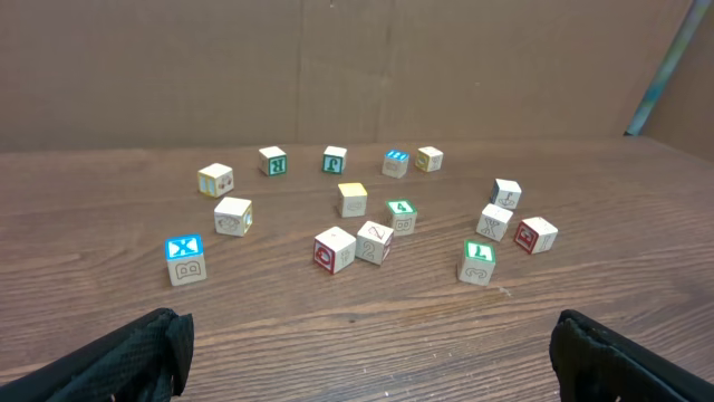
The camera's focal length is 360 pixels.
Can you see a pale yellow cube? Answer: yep
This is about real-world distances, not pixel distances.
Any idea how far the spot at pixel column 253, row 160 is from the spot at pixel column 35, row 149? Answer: 12.3 inches
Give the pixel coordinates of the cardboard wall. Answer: column 336, row 67
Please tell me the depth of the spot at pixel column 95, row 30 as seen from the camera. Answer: 18.7 inches
